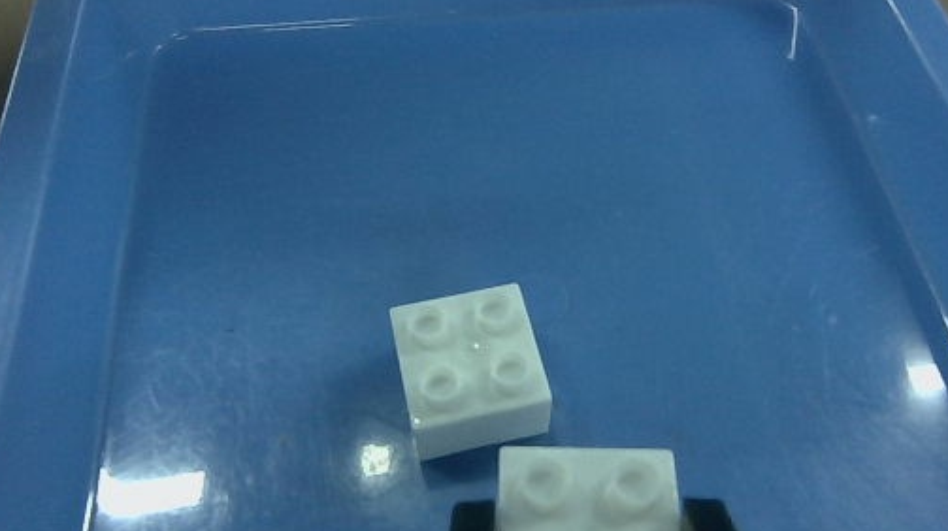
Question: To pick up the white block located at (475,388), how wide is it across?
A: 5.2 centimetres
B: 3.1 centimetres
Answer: B

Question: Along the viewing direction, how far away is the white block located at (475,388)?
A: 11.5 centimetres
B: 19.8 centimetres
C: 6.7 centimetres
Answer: B

